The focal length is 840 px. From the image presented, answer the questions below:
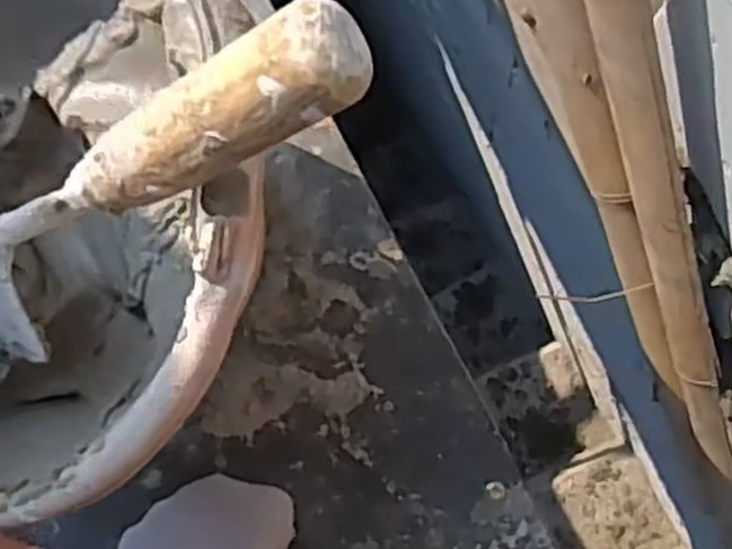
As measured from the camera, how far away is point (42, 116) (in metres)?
0.448

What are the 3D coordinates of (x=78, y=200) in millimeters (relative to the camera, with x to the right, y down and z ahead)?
(-104, -24, 356)

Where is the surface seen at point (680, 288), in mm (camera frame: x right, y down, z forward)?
(249, 10, 633)

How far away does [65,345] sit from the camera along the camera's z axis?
0.439m

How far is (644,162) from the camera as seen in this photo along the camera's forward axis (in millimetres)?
556

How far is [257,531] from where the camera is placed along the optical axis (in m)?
0.523

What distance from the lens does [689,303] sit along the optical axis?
0.647 meters

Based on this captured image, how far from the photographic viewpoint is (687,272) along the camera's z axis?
2.025ft

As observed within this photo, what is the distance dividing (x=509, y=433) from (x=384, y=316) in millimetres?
1448

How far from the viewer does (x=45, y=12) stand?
0.462m

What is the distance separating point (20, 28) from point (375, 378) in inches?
10.00

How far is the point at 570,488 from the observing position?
5.518ft

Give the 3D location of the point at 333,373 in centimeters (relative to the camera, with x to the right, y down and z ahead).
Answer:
(-1.7, 6.6, 54.4)

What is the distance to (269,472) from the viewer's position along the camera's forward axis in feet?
1.783
